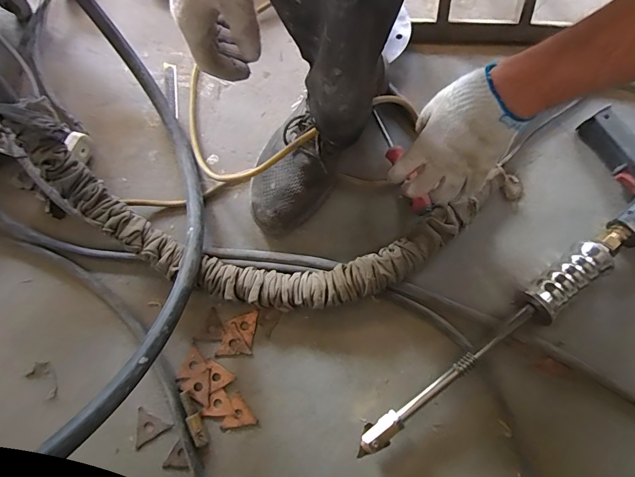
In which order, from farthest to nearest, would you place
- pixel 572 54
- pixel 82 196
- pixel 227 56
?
pixel 82 196
pixel 227 56
pixel 572 54

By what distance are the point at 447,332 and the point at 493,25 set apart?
0.430m

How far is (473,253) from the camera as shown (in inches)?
19.57

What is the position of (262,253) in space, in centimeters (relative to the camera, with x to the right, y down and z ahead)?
(-6.8, 1.9, 49.0)

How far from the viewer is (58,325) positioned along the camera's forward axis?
47.2cm

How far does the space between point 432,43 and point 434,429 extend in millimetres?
506

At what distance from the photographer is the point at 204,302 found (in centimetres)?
48.0

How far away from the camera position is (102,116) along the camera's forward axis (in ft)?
1.788

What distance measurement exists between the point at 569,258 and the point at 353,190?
0.874 ft

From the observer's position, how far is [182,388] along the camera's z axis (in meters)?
0.450

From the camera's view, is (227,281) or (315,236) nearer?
(227,281)

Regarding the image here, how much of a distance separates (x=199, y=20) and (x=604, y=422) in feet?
1.858

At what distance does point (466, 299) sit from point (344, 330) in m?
0.151

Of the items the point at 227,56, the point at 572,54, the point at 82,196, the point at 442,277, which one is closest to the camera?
the point at 572,54

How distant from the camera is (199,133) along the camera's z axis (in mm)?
533

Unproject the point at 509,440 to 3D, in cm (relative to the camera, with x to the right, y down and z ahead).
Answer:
(21.0, 22.0, 43.0)

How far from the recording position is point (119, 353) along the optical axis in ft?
1.535

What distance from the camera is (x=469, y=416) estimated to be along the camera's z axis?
437 mm

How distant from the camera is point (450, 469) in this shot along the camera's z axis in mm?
427

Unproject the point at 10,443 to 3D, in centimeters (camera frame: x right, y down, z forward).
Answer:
(-33.5, 22.3, 43.0)

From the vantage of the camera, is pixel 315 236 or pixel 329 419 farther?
pixel 315 236

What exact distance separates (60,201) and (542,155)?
2.023 feet

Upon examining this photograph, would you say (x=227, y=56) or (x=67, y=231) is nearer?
(x=227, y=56)
